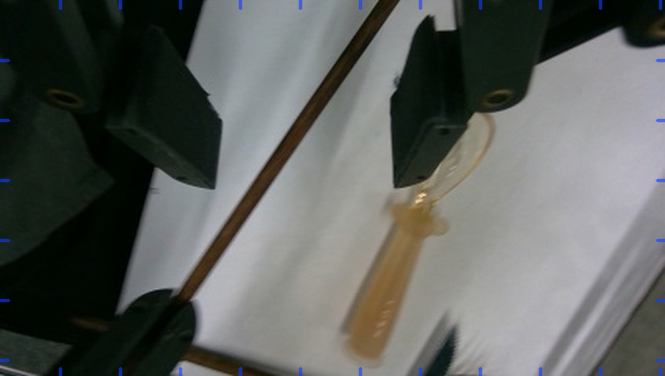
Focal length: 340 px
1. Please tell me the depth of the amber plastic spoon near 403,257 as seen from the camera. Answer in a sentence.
I'd say 15.6 centimeters.
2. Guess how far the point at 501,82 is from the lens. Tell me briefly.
Somewhere near 6.3 centimeters.
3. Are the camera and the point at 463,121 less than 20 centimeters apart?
yes
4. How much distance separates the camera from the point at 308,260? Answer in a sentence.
The camera is 16.8 centimeters from the point at 308,260.
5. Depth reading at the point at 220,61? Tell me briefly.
Close to 14.6 centimeters.
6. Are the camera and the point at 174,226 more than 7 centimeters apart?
yes
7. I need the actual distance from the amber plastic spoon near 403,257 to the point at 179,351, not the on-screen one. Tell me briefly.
Around 9.7 centimeters, point to point.
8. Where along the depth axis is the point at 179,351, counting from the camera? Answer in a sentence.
The camera is 9.9 centimeters from the point at 179,351.
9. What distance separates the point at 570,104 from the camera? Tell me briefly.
About 15.0 centimeters.
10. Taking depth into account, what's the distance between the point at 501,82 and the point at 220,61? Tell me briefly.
Around 12.0 centimeters.
